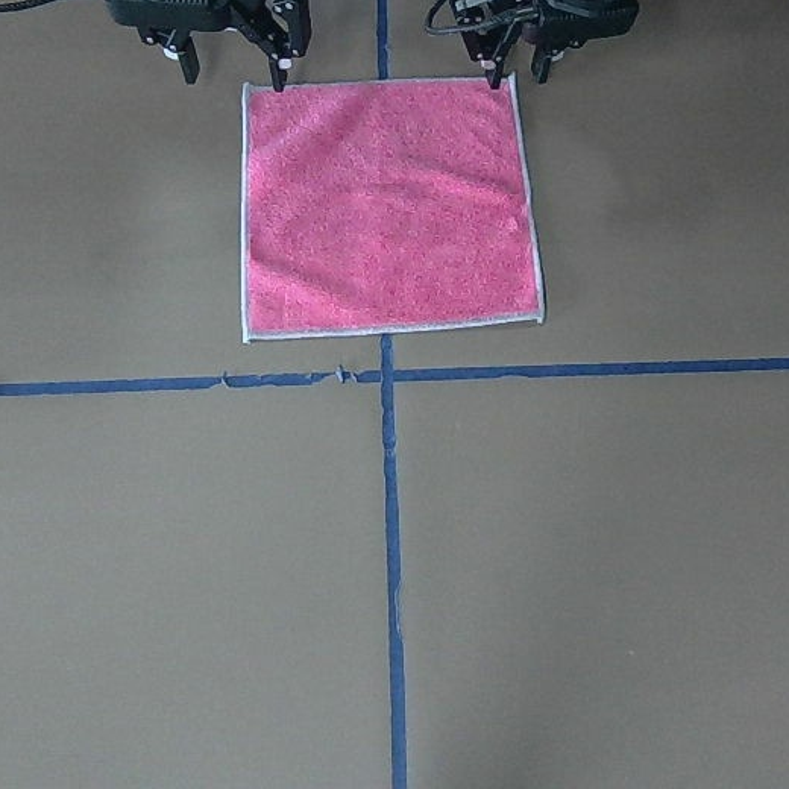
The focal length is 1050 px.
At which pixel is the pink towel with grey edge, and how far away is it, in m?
(372, 205), 0.888 m
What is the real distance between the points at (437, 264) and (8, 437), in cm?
36.0
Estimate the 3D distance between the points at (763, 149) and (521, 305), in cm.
27.0
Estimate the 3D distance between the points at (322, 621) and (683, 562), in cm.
27.1
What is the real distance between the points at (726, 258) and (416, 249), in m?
0.26
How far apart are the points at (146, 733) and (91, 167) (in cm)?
45.1
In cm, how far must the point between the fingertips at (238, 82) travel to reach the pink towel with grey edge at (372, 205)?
15.8
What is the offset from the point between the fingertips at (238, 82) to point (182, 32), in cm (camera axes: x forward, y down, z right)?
-6.3, -3.0, -3.2
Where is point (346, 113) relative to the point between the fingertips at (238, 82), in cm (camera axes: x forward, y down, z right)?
2.0, 2.3, 9.1
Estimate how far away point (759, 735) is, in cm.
73.8
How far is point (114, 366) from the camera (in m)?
0.83
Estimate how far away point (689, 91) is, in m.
0.96
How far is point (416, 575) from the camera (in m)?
0.78
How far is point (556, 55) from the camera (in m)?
0.94
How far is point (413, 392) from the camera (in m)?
0.82
